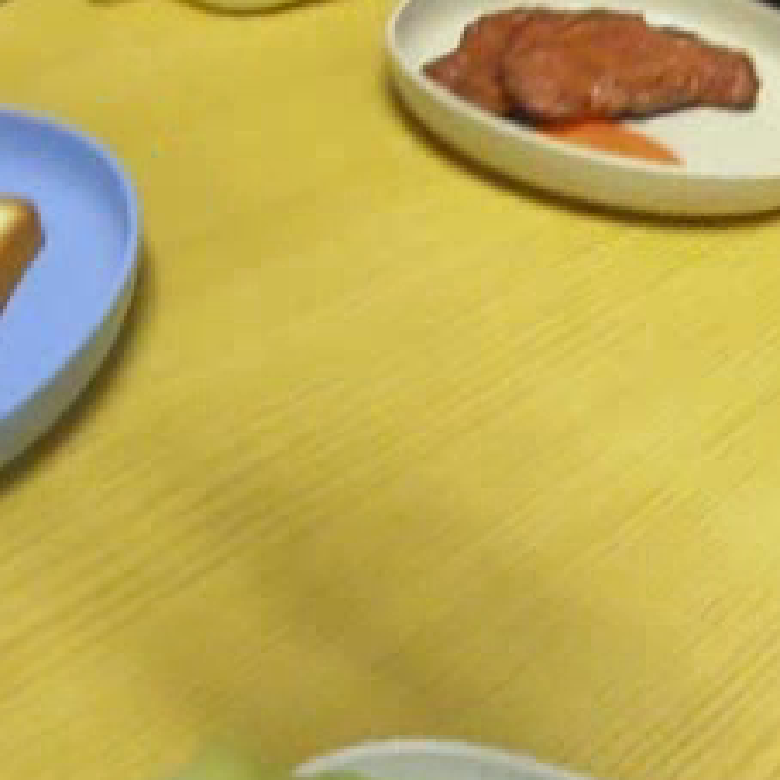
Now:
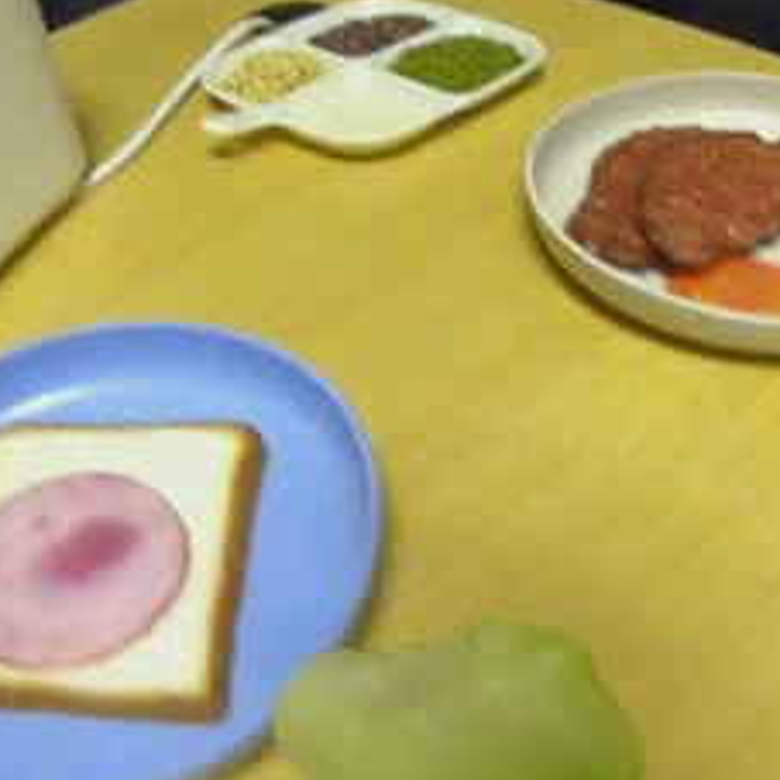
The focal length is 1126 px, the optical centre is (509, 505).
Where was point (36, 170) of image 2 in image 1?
out of view
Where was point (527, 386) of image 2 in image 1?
[346, 209]
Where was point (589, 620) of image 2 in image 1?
[351, 428]
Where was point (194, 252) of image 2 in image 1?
[40, 73]
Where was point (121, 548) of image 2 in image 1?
out of view
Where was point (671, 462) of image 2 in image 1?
[485, 292]
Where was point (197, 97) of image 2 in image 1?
out of view
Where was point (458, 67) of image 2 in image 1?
out of view
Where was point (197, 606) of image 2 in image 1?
out of view
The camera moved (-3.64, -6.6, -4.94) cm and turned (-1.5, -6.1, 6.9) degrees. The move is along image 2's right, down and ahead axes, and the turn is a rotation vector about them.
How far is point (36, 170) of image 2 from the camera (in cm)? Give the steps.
Match in image 1: out of view, so can't triangulate
Depth ≈ 46.4 cm
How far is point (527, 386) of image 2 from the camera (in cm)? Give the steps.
Match in image 1: (346, 209)
Lens distortion: too large to triangulate
Depth ≈ 40.6 cm
